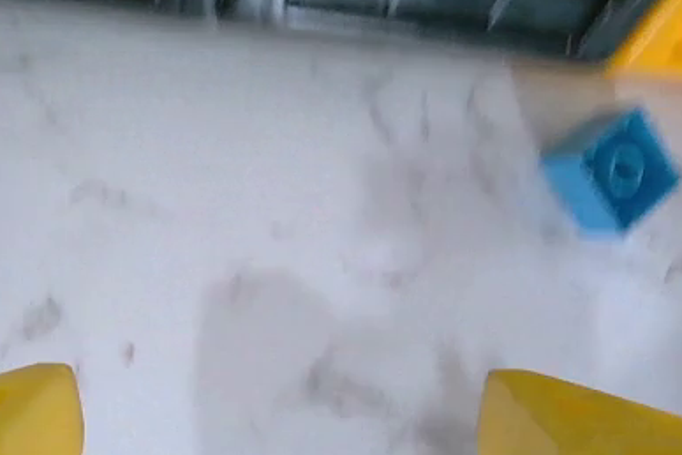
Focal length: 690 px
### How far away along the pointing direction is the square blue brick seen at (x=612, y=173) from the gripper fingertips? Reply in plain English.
The forward distance from the fingertips along the gripper's axis to the square blue brick seen at (x=612, y=173) is 12.8 centimeters.

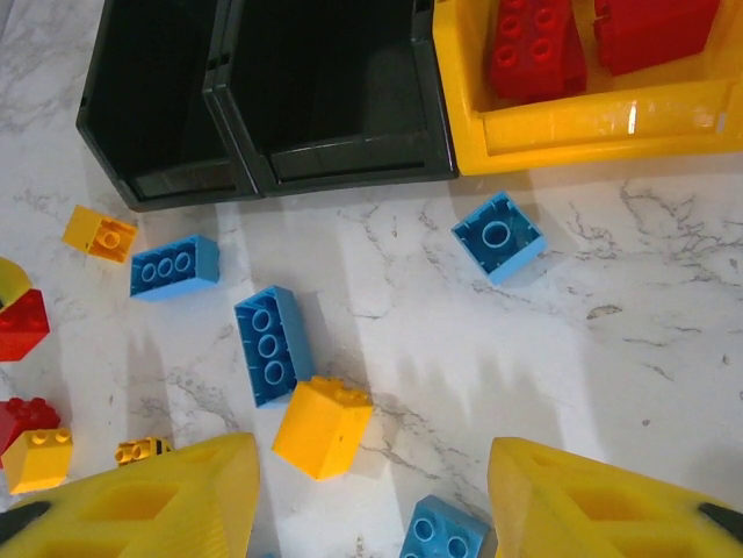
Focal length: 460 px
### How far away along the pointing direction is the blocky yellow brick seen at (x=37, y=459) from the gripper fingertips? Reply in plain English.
The forward distance from the fingertips along the gripper's axis to the blocky yellow brick seen at (x=37, y=459) is 16.8 centimeters.

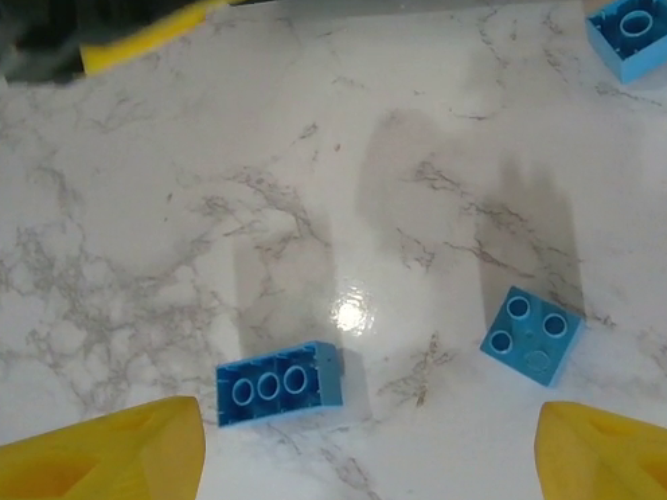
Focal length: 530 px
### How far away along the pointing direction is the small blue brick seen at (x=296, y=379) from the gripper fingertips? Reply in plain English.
The forward distance from the fingertips along the gripper's axis to the small blue brick seen at (x=296, y=379) is 13.7 centimeters.

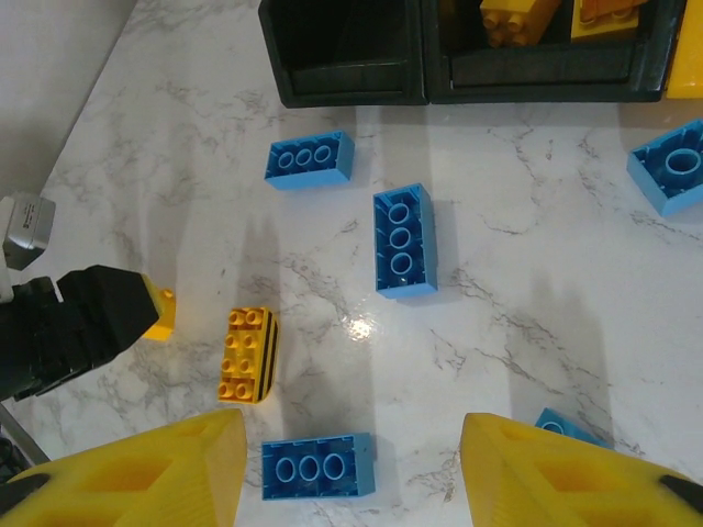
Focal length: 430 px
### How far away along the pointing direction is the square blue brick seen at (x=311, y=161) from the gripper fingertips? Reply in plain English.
The forward distance from the fingertips along the gripper's axis to the square blue brick seen at (x=311, y=161) is 24.2 centimeters.

